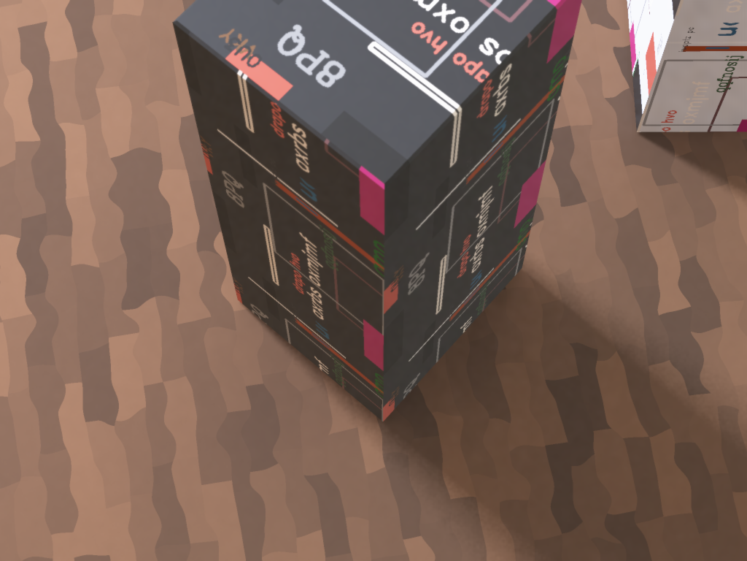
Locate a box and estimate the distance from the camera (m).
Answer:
[375,166], 0.361 m

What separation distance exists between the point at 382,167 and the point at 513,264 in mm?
183

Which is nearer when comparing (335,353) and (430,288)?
(430,288)

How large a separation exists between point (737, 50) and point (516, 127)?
135 mm

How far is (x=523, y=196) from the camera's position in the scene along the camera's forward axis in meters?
0.480

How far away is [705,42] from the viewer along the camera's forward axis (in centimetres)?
51.4

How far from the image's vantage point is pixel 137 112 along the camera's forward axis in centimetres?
57.9

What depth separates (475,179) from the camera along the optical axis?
42.0 centimetres

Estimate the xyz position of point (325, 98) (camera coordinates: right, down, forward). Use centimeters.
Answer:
(-1.1, -4.3, 36.7)

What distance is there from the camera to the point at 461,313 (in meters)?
0.520

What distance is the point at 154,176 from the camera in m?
0.569

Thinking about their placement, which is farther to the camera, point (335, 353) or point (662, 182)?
point (662, 182)

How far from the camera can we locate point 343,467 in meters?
0.527

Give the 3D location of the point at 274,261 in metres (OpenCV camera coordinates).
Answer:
(-0.030, -0.006, 0.475)

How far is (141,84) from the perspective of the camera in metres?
0.583

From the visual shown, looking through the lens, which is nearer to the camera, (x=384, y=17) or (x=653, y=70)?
(x=384, y=17)

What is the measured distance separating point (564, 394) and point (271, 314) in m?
0.105

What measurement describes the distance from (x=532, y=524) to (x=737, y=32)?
0.177m
